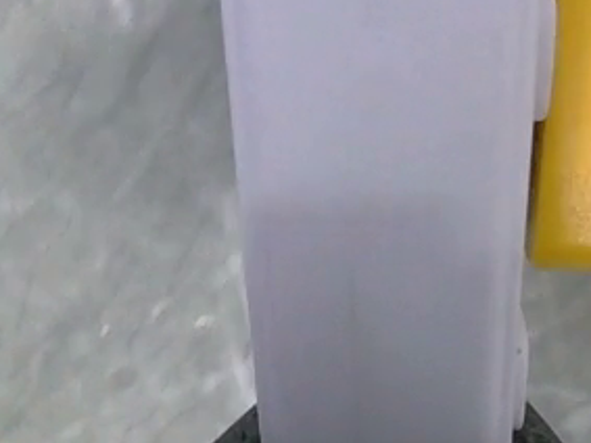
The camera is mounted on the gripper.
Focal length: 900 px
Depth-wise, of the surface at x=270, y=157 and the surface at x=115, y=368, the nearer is the surface at x=270, y=157.
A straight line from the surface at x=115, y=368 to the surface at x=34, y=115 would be 6 centimetres long.
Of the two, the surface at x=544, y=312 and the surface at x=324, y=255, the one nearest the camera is the surface at x=324, y=255.
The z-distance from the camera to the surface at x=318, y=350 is 10 centimetres.
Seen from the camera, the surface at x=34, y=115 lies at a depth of 18 centimetres.
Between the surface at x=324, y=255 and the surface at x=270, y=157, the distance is 1 centimetre.
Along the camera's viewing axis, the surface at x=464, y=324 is 9 centimetres out.
